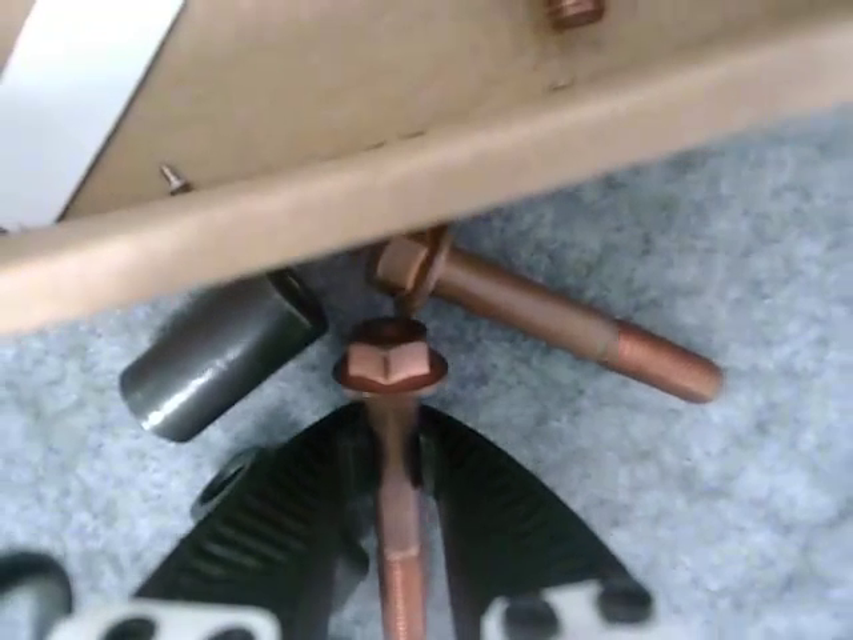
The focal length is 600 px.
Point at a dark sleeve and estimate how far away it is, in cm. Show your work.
Position in the image: (220, 352)
Endpoints: (133, 415), (303, 282)
Apparent span = sqrt((303 - 133)**2 + (415 - 282)**2) = 216 px
Physical span ~ 3.7 cm
Distance = focal length * physical span / apparent span = 600 * 3.7 / 216 = 10.3 cm
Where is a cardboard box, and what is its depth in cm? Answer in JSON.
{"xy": [401, 187], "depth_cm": 4.5}
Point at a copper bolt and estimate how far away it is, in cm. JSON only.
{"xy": [396, 512], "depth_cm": 11.5}
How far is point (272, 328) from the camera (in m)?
0.10
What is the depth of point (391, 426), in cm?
11.1
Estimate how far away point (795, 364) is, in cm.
12.9
